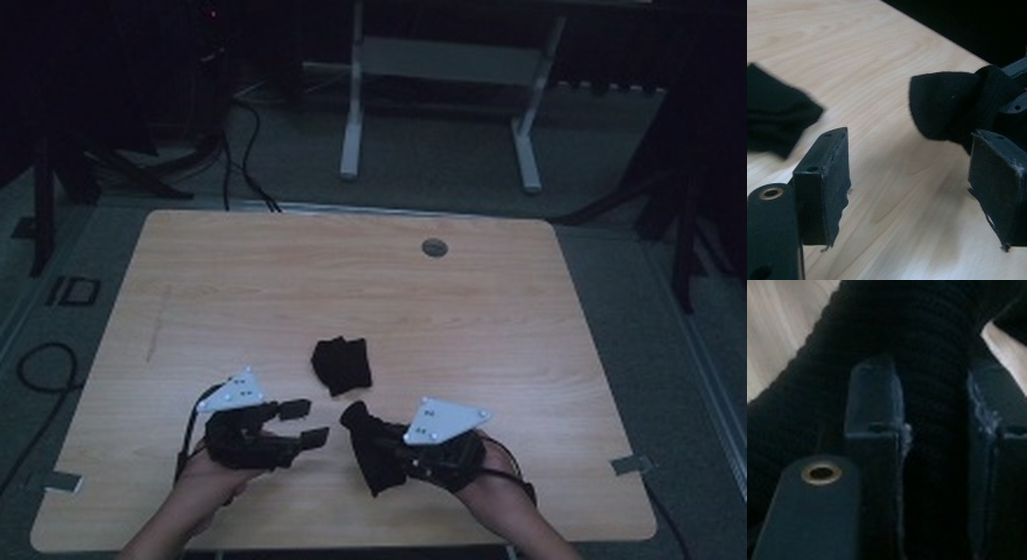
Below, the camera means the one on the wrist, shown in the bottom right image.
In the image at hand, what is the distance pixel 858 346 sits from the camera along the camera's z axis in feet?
0.33

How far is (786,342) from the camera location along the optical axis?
22.0 cm

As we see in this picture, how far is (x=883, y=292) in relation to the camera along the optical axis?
0.10 metres

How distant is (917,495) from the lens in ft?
0.29

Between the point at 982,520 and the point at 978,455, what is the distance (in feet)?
0.03

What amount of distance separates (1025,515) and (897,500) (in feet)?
0.07

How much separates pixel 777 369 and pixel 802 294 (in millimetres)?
45

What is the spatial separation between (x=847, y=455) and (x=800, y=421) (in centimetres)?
2.4

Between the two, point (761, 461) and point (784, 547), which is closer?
point (784, 547)

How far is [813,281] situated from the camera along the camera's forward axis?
240 millimetres

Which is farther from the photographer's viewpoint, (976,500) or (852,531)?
(976,500)

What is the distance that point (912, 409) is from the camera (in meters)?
0.09

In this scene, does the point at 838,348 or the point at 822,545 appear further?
the point at 838,348

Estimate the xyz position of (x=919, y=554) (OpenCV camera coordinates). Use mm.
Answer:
(6, 23, 88)

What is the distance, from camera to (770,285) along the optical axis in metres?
0.23

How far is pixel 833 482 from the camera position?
69mm

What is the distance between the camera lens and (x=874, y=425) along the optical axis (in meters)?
0.07

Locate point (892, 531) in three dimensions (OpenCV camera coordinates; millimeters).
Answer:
(1, 17, 78)

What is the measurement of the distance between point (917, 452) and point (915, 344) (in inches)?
0.90

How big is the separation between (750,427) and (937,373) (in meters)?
0.04

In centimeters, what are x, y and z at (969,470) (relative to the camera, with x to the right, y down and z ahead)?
(1.4, 0.9, 8.8)
